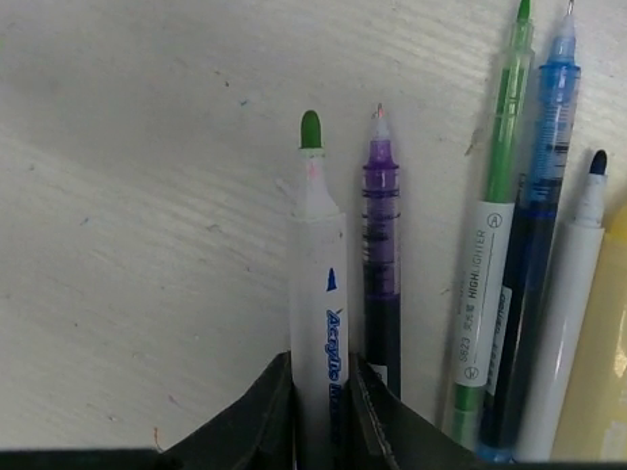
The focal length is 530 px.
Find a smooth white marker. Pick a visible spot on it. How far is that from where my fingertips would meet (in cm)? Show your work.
Where the fingertips would meet: pixel (320, 343), depth ≈ 14.9 cm
Smooth white marker: pixel (317, 271), depth ≈ 11.0 cm
Ahead = object depth − fingertip depth = 11.0 − 14.9 = -3.9 cm
Right of the fingertips ≈ 0.0 cm
Down from the fingertips ≈ -1.9 cm
Total distance = √(ahead² + right² + down²) = √((-3.9)² + 0.0² + (-1.9)²) = 4.3 cm
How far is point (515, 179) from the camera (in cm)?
12.6
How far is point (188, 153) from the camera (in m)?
0.14
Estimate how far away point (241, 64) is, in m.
0.13
